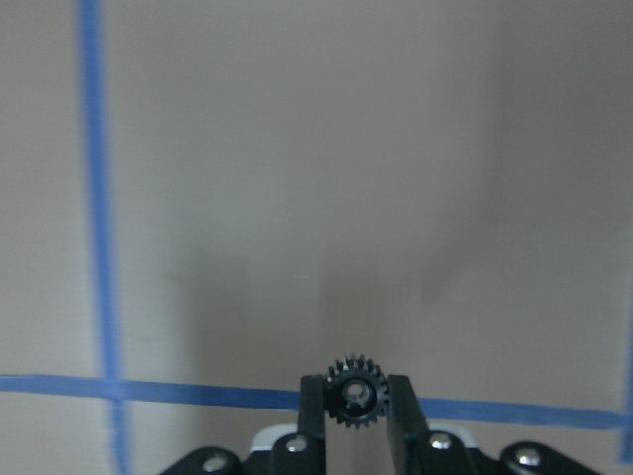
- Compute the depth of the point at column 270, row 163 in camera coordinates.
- Maybe 7.9 in.
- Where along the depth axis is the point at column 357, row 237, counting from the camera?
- I'd say 8.2 in.
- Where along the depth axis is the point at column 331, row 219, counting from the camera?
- About 8.2 in from the camera.
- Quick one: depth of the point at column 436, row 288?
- Somewhere near 8.3 in.
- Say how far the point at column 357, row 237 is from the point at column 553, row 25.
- approx 4.7 in
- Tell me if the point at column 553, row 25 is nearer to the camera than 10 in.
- yes
